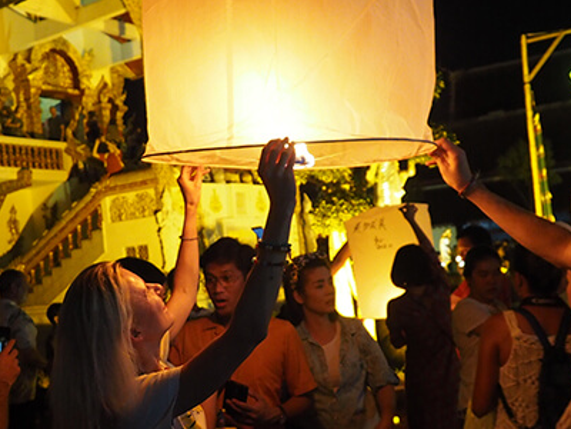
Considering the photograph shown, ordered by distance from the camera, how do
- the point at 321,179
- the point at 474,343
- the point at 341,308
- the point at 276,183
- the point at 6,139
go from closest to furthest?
the point at 276,183
the point at 474,343
the point at 341,308
the point at 321,179
the point at 6,139

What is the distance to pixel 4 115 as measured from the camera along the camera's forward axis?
1560 cm

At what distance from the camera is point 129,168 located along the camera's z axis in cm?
1269

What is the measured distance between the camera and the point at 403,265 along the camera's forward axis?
5.19m

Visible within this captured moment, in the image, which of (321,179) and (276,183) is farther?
(321,179)

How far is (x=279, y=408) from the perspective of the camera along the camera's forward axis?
362 cm

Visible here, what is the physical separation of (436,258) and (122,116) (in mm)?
12543

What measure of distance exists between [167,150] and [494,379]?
2.09 metres

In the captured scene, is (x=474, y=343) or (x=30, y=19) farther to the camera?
(x=30, y=19)

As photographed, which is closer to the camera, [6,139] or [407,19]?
[407,19]

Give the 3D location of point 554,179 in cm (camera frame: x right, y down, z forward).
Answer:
(1120, -145, 3379)

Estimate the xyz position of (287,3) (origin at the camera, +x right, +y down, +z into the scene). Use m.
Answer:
(0.00, -0.55, 2.09)

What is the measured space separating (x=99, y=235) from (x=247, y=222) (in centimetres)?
243

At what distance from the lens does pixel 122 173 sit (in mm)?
12280

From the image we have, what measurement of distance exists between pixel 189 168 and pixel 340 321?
71.8 inches

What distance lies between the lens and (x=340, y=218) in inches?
483

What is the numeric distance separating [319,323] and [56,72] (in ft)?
45.4

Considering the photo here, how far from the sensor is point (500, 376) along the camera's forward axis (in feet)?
11.7

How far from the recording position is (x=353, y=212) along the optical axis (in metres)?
12.2

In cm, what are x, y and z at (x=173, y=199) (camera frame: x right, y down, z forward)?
(-159, -21, 1119)

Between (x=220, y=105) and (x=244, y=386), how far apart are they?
1.54 m

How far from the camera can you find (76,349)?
7.47 feet

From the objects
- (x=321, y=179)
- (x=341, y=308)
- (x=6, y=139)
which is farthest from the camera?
(x=6, y=139)
